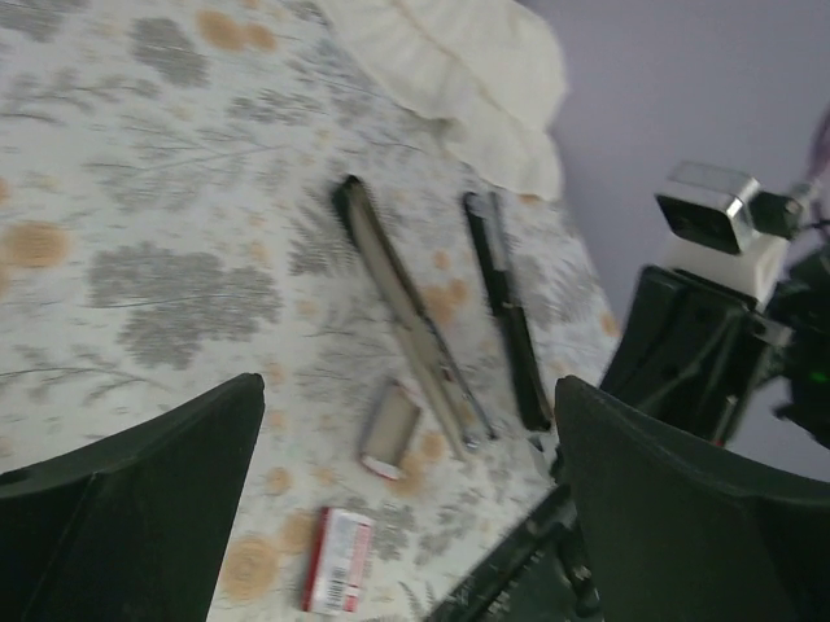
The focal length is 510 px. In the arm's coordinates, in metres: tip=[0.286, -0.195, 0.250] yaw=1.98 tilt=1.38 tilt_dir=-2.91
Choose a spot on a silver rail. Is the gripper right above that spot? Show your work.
Silver rail: pixel (409, 318)
Going straight down, the gripper lands at: (149, 467)
Offset right in the image ≈ 0.182 m
Offset up in the image ≈ 0.147 m
Image right, in the arm's axes = (cos(yaw), sin(yaw)) = (cos(1.98), sin(1.98)) = (-0.398, 0.917)
Image up, in the arm's axes = (-sin(yaw), cos(yaw)) = (-0.917, -0.398)
Move = offset right × image right + offset up × image up = 0.182 × (-0.398, 0.917) + 0.147 × (-0.917, -0.398) = (-0.207, 0.108) m
Target = tip + move = (0.286, -0.195) + (-0.207, 0.108) = (0.079, -0.087) m
Length of the move = √((-0.207)² + 0.108²) = 0.233 m
Lined up (within 0.02 m)? 0.233 ≥ 0.02, so no
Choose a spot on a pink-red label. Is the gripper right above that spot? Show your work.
Pink-red label: pixel (335, 560)
Going straight down, the gripper lands at: (149, 467)
Offset right in the image ≈ 0.127 m
Offset up in the image ≈ -0.052 m
Image right, in the arm's axes = (cos(yaw), sin(yaw)) = (cos(1.98), sin(1.98)) = (-0.398, 0.917)
Image up, in the arm's axes = (-sin(yaw), cos(yaw)) = (-0.917, -0.398)
Move = offset right × image right + offset up × image up = 0.127 × (-0.398, 0.917) + (-0.052) × (-0.917, -0.398) = (-0.003, 0.137) m
Target = tip + move = (0.286, -0.195) + (-0.003, 0.137) = (0.283, -0.058) m
Length of the move = √((-0.003)² + 0.137²) = 0.137 m
Lined up (within 0.02 m)? 0.137 ≥ 0.02, so no
